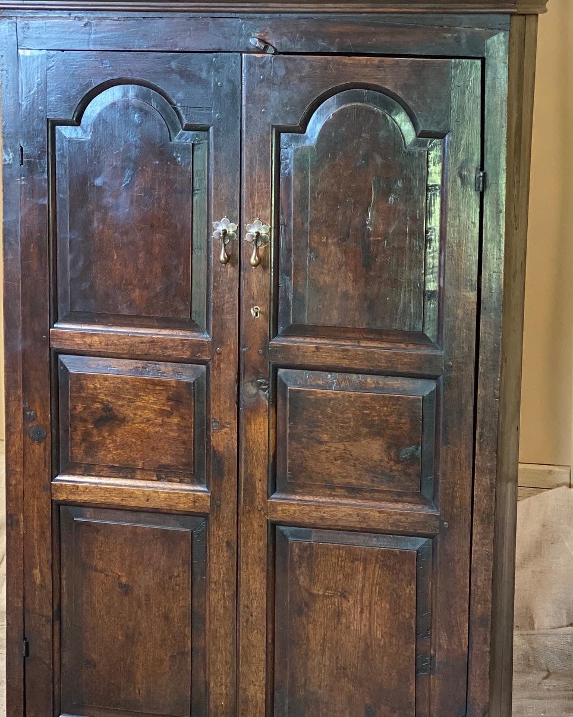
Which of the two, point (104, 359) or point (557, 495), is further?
point (557, 495)

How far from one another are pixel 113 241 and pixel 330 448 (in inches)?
22.0

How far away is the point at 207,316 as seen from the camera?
2228mm

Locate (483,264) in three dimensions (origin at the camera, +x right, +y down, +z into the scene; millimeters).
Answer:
(343, -164, 2089)

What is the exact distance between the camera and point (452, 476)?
218 cm

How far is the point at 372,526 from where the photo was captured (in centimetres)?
222

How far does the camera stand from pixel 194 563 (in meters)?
2.33

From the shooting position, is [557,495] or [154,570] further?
[557,495]

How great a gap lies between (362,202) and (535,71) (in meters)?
1.00

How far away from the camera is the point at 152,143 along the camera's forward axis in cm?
218

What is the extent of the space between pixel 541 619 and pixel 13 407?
1593 millimetres

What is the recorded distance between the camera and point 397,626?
2.26 meters

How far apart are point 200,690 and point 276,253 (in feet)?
2.87

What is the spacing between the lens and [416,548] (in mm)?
2231

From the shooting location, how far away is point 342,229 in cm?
214

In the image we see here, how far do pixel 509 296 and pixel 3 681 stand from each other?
1680 mm

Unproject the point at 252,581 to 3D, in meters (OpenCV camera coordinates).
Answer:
(-0.06, 0.42, 2.29)

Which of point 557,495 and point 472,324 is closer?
point 472,324

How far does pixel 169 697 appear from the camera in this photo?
2.39m

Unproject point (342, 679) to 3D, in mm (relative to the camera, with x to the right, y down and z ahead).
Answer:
(106, 604, 2302)

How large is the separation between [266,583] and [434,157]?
853mm
